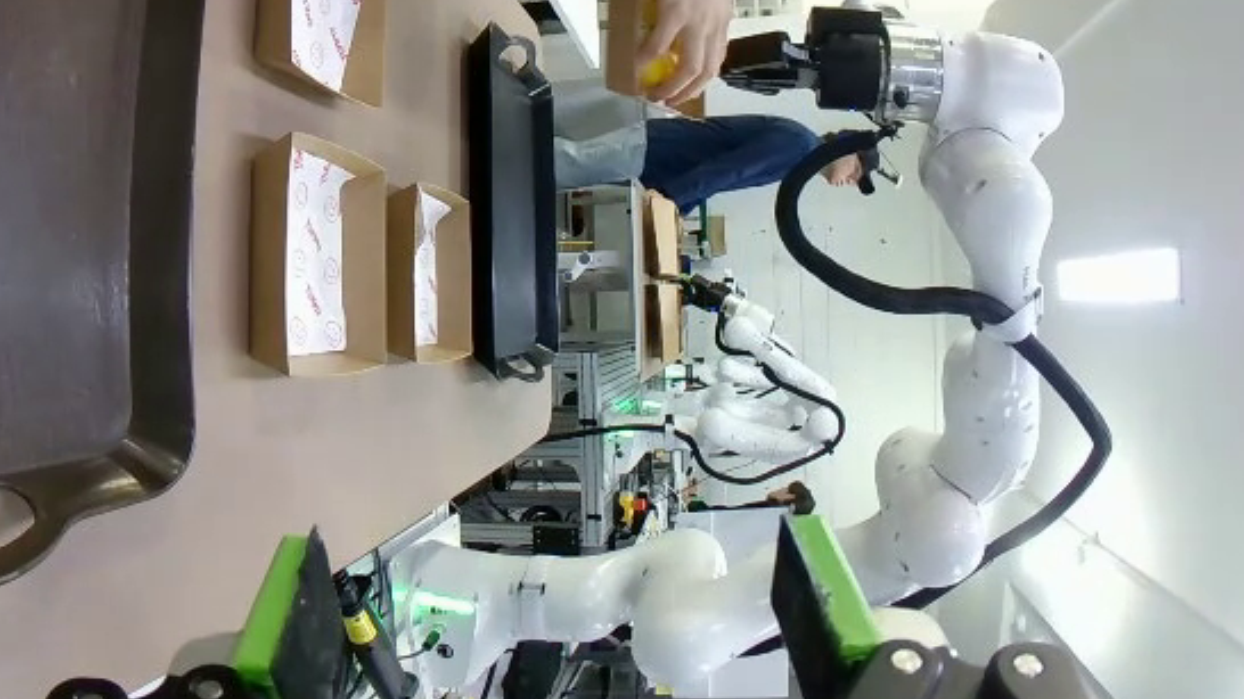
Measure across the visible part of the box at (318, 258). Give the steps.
True size: about 15.7 cm
Endpoints: (318, 140), (318, 374)
Size in pixels = 374 - 140 = 234 px
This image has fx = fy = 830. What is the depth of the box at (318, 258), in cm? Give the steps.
Depth = focal length * true size / size in pixels = 830 * 15.7 / 234 = 55.7 cm
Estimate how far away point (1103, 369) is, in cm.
281.2
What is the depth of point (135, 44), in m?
0.36
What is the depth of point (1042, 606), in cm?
322.0
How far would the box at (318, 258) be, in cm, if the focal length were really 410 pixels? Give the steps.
Depth = focal length * true size / size in pixels = 410 * 15.7 / 234 = 27.5 cm
